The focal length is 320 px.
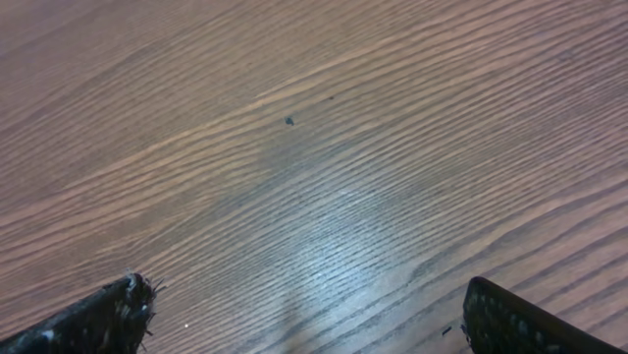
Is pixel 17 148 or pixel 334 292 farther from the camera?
pixel 17 148

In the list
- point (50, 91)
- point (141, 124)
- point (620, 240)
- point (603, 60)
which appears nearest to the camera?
point (620, 240)

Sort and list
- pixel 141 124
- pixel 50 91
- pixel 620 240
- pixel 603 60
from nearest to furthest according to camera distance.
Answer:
pixel 620 240
pixel 603 60
pixel 141 124
pixel 50 91

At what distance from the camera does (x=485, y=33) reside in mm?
238

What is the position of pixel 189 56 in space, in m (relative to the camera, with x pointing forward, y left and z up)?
(0.291, 0.111, 0.109)

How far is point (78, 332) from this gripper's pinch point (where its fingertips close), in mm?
56

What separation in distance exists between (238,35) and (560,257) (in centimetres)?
28.9

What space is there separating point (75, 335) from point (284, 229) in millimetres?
144

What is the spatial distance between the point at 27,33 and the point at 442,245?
1.579 feet

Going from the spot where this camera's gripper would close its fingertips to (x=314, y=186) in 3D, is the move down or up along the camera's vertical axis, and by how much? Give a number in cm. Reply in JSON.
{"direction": "up", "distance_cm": 2.8}

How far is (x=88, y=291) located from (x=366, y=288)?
186 millimetres

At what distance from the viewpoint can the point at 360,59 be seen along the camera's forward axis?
25.0 centimetres

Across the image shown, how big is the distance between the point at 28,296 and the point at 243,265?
15.9cm

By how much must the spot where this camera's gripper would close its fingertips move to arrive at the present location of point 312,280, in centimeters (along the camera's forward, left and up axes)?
(9.4, -0.1, -2.7)

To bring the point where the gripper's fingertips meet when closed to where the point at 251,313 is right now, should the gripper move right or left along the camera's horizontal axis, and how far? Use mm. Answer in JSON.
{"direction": "left", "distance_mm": 35}

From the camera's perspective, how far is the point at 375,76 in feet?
0.792

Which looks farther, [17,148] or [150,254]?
[17,148]

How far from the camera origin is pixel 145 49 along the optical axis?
1.011 ft

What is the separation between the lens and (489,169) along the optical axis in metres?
0.195

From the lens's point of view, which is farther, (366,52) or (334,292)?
(366,52)

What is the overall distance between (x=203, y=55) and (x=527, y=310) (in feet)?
0.971

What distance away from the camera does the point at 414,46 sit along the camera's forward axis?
0.806 feet

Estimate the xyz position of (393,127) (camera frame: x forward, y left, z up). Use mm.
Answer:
(220, -57, 33)

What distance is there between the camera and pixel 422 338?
6.52 inches

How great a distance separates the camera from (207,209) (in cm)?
22.2

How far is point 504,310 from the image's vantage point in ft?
0.254

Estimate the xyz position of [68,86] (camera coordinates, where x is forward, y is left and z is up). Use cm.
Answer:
(30.8, 23.8, 8.8)
